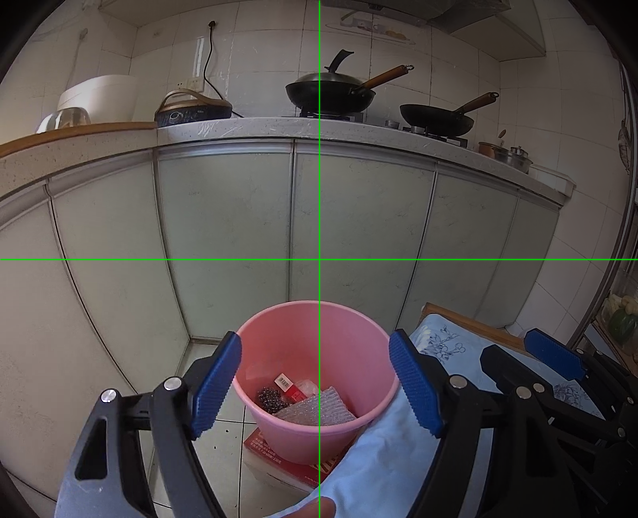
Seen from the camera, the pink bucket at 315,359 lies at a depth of 44cm.
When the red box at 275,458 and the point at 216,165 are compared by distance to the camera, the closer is the red box at 275,458.
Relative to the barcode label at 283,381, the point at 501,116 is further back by 51cm.
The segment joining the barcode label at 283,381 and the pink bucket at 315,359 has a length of 7cm.
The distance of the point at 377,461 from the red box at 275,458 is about 27cm.
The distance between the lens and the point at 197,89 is 83cm.
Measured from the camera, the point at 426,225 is 68cm away.
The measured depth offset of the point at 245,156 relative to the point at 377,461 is 36cm.
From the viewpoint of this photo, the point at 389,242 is 70cm away.
